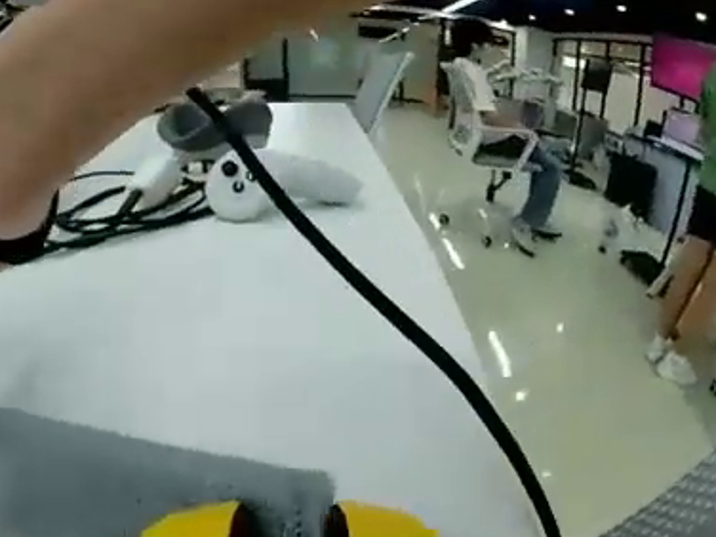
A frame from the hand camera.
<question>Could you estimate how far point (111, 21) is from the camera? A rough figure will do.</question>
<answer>7 centimetres.</answer>
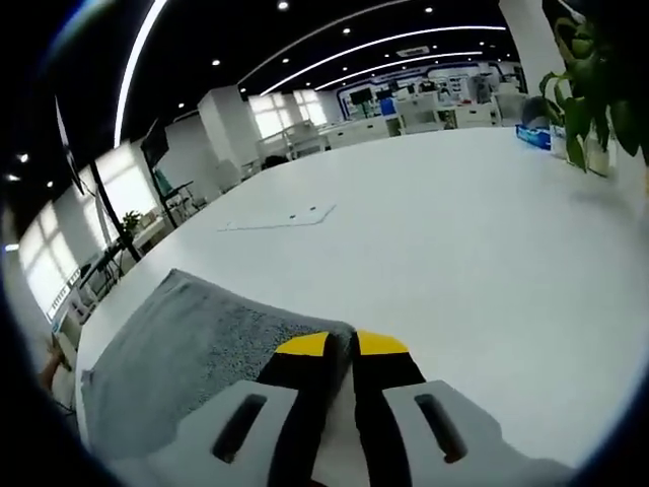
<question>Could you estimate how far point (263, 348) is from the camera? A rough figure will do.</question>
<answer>13 centimetres.</answer>
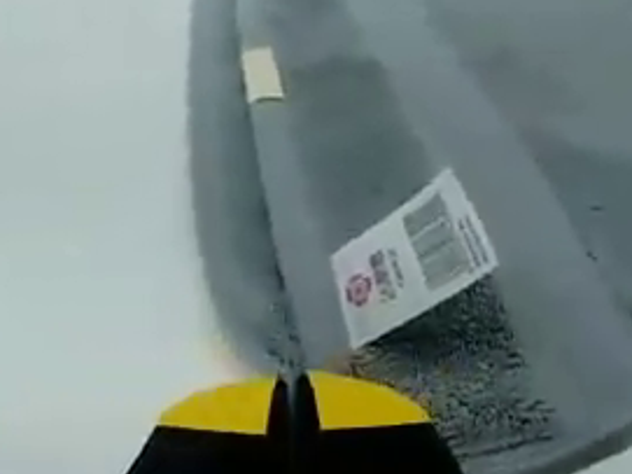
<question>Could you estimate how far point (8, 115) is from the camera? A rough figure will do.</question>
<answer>21 centimetres.</answer>
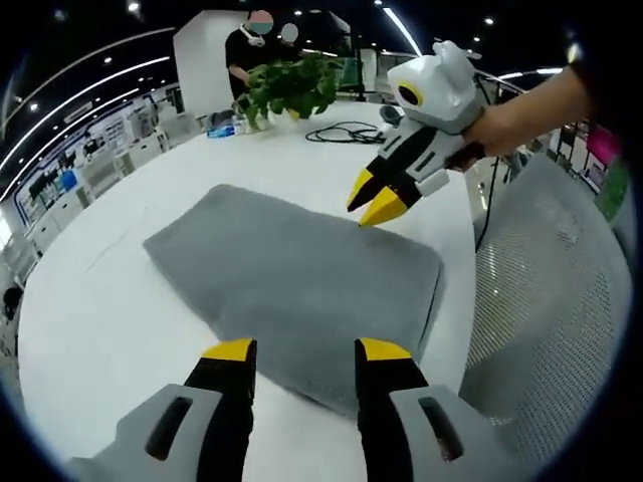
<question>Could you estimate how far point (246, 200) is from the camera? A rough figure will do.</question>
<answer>34 centimetres.</answer>
